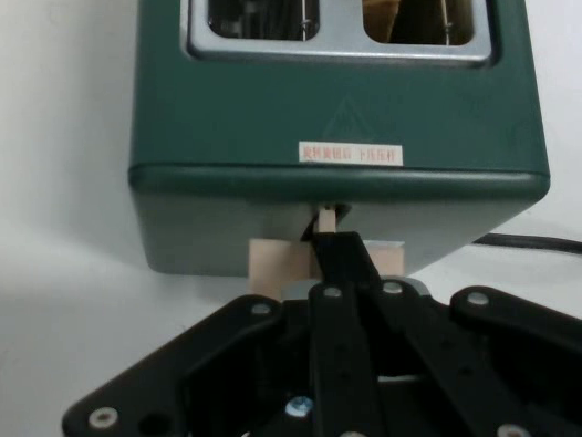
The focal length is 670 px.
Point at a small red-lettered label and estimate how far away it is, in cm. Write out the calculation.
Position in the image: (312, 151)
Edges: (298, 151), (401, 156)
Span in pixels = √((401 − 298)² + (156 − 151)²) = 103 px
Real span ≈ 3.0 cm
Depth = focal length × real span ÷ span in pixels = 670 × 3.0 ÷ 103 = 19.5 cm
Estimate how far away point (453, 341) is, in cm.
12.0
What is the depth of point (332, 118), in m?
0.198
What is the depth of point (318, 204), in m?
0.203
